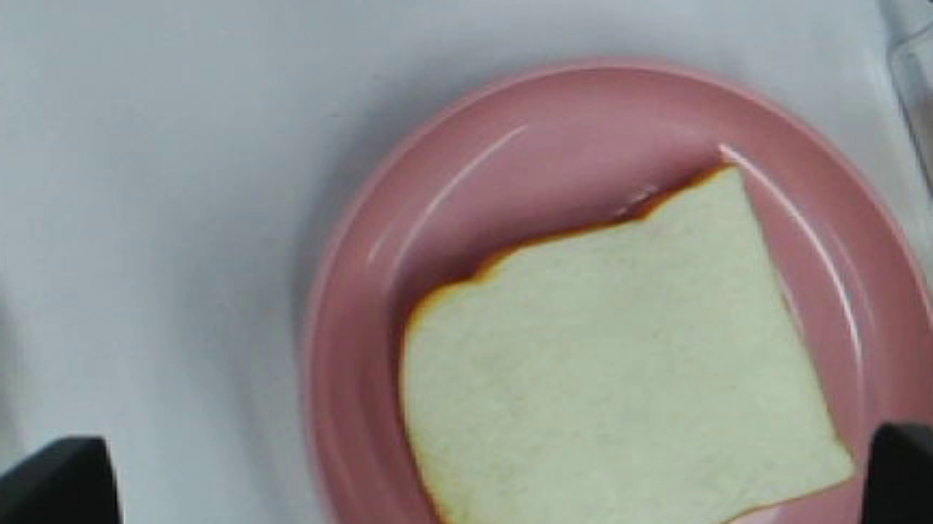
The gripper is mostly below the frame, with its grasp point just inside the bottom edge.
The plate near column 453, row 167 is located 0.22 m from the end effector's fingertips.
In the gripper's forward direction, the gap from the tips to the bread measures 0.19 m.
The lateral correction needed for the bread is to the right.
